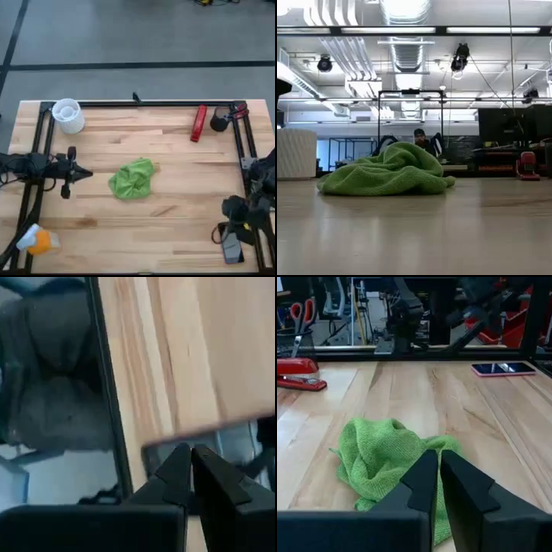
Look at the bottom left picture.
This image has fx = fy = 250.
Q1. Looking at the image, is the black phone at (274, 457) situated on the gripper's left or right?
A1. Right

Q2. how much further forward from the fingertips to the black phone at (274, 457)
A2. 3 inches

